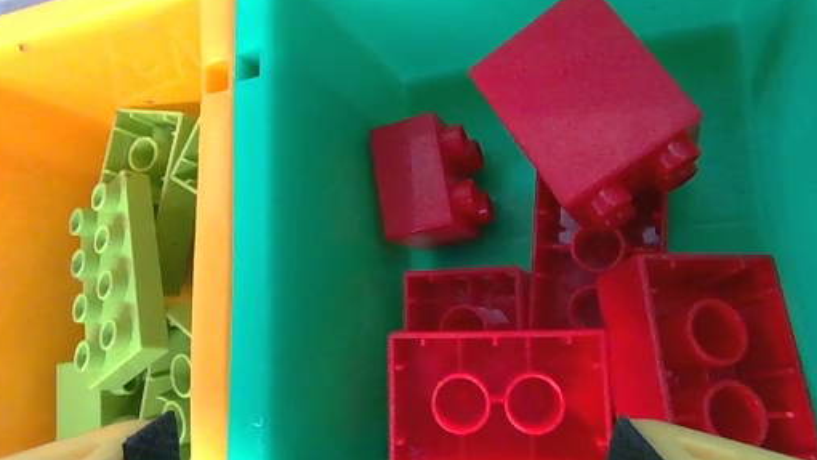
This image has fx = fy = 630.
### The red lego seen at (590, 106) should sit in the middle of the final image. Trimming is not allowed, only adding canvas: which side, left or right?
Right

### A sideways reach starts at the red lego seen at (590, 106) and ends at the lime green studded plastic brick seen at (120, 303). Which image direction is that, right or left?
Left

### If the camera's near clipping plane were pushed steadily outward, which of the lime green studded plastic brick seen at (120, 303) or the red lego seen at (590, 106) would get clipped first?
The red lego

